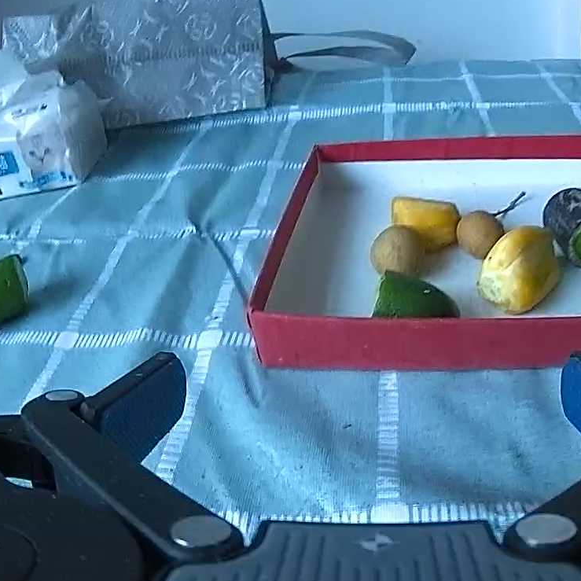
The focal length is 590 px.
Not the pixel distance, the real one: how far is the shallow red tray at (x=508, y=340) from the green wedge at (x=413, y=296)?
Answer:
roughly 4.7 centimetres
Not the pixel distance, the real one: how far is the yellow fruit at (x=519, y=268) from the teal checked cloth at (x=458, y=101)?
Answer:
roughly 32.6 centimetres
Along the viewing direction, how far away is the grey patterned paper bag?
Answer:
55.3 centimetres or so.
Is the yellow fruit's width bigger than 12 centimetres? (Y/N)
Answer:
N
